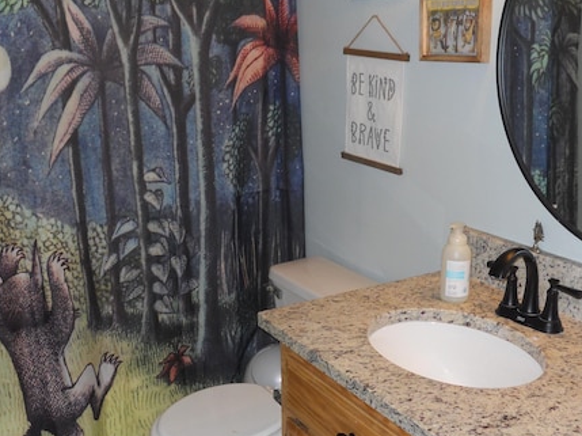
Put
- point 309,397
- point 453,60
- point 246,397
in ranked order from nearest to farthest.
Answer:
point 309,397 < point 453,60 < point 246,397

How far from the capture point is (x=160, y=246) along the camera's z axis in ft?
7.39

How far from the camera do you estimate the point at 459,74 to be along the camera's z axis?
1699mm

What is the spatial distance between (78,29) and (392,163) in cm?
99

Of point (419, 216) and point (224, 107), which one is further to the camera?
point (224, 107)

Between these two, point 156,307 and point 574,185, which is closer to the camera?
point 574,185

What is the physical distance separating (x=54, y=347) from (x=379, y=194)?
3.66 feet

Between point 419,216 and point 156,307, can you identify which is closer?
point 419,216

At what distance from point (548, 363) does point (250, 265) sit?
52.3 inches

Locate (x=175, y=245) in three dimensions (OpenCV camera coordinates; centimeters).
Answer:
(-38, 9, 228)

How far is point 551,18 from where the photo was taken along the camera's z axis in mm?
1447

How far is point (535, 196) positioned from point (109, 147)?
49.4 inches

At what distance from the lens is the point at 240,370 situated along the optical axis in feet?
8.33

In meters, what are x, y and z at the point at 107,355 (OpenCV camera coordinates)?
(-0.60, 0.45, 2.27)

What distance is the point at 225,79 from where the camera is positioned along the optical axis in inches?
88.2

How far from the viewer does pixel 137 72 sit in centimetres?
210

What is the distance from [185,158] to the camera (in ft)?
7.29

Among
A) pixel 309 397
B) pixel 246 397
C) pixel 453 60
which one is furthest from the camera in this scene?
pixel 246 397

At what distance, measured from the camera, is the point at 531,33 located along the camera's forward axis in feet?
4.91

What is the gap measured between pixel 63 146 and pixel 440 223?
112 cm

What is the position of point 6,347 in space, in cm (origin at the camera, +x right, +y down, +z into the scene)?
(-86, 39, 209)

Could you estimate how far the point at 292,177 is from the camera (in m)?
2.42

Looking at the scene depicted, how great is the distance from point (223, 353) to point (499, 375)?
1.26 metres
